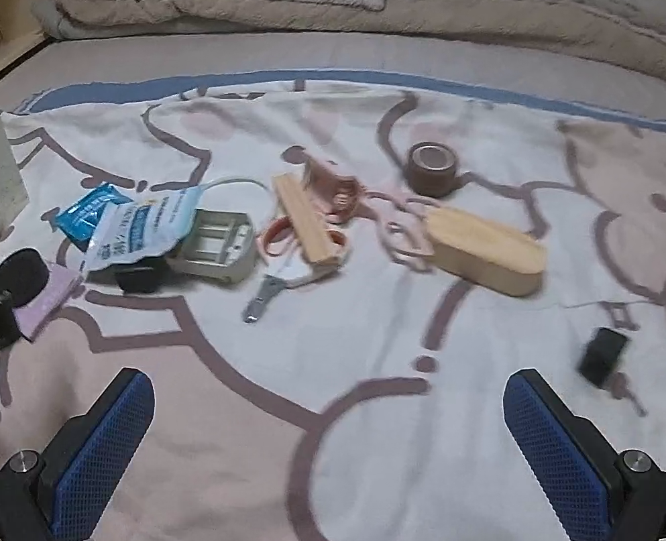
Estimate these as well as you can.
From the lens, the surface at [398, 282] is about 26.0 cm away.
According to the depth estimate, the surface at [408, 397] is 20.8 cm from the camera.
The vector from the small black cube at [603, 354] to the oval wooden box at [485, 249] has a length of 10.0 cm.
